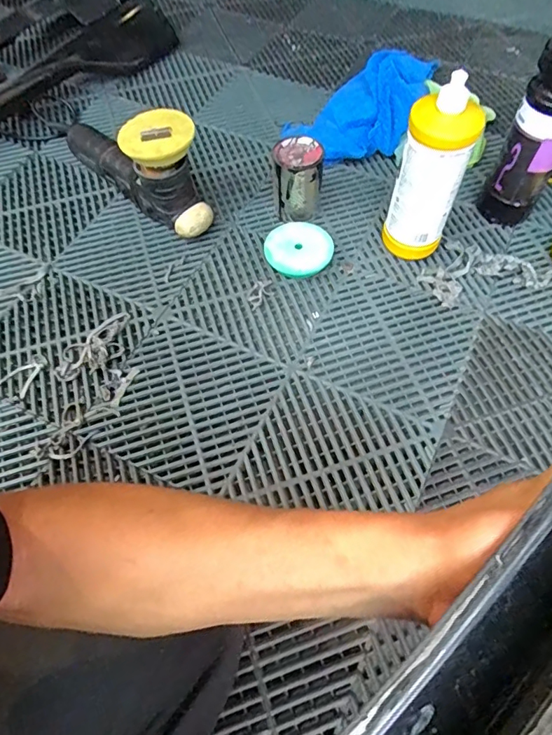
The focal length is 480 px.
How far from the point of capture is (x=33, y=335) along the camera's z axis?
0.654 meters

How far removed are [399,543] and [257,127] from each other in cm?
82.8

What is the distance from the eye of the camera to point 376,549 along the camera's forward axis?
23.5 cm

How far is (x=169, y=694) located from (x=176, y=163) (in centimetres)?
58.8

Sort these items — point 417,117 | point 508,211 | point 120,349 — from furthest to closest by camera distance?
point 508,211 → point 120,349 → point 417,117

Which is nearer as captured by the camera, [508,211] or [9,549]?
[9,549]

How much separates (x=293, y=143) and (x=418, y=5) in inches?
30.10

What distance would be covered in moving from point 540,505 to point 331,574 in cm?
10.3

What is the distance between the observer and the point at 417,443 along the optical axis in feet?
1.844

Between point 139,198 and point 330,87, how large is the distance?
475 mm

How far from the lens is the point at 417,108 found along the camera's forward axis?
0.553m

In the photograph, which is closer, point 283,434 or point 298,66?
point 283,434

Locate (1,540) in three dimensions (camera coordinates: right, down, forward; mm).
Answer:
(-144, 90, 252)

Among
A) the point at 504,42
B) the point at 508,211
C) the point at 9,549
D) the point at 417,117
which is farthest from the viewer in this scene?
the point at 504,42

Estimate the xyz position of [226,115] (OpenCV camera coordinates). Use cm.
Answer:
(-9.2, -47.1, 89.6)

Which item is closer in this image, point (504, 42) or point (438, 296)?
point (438, 296)

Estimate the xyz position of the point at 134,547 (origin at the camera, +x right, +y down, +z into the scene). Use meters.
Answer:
(-0.076, 0.096, 0.258)

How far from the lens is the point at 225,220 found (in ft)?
2.489

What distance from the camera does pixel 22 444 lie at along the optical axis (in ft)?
1.868

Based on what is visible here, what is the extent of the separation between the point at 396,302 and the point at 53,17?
970mm

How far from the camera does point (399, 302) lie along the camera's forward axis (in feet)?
2.200

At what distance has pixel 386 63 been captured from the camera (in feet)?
2.606

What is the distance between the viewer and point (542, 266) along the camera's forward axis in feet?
2.273
